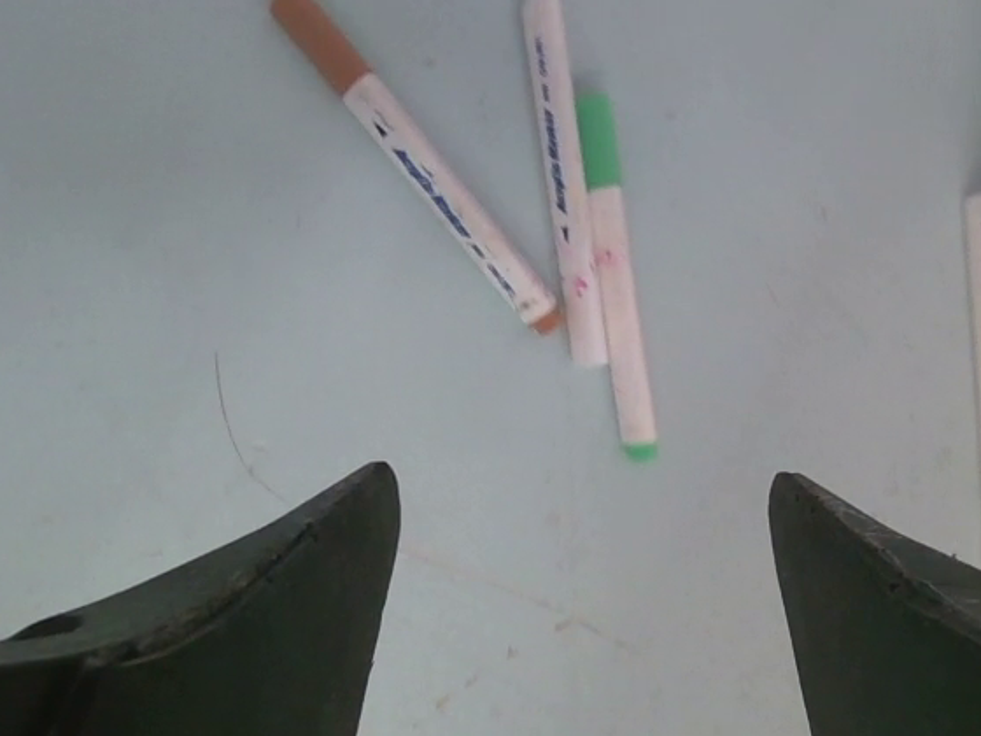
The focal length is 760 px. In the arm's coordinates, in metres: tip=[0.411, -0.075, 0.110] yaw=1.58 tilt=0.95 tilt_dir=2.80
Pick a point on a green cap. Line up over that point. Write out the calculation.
Green cap: pixel (596, 111)
Going straight down, the gripper lands at: (448, 456)
Offset right in the image ≈ 0.048 m
Offset up in the image ≈ 0.113 m
Image right, in the arm's axes = (cos(yaw), sin(yaw)) = (cos(1.58), sin(1.58)) = (-0.009, 1.000)
Image up, in the arm's axes = (-sin(yaw), cos(yaw)) = (-1.000, -0.009)
Move = offset right × image right + offset up × image up = 0.048 × (-0.009, 1.000) + 0.113 × (-1.000, -0.009) = (-0.113, 0.047) m
Goal = tip + move = (0.411, -0.075) + (-0.113, 0.047) = (0.298, -0.028) m
Distance to move = √((-0.113)² + 0.047²) = 0.122 m
Lined up before the move (within 0.02 m)? 0.122 ≥ 0.02, so no
